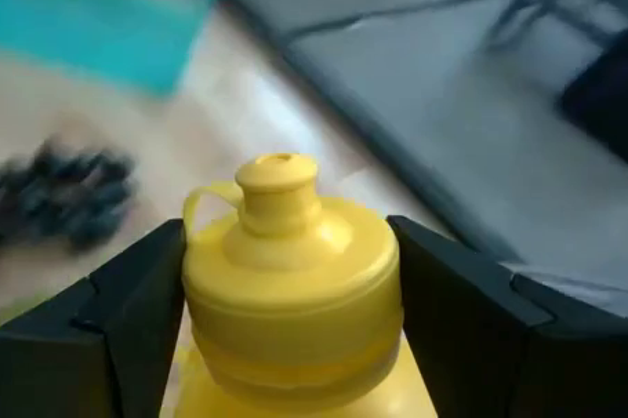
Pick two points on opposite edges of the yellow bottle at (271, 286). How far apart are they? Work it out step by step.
Physical size ≈ 4.0 cm
Edge pixels: (185, 286), (399, 286)
Size in pixels = 399 - 185 = 214 px
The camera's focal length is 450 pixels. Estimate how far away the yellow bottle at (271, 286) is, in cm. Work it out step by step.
Distance = focal length * physical size / size in pixels = 450 * 4.0 / 214 = 8.4 cm
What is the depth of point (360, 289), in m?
0.076
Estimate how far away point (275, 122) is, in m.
0.468
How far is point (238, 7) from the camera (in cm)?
56.6
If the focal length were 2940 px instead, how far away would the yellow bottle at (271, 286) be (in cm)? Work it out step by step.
Distance = focal length * physical size / size in pixels = 2940 * 4.0 / 214 = 55.0 cm
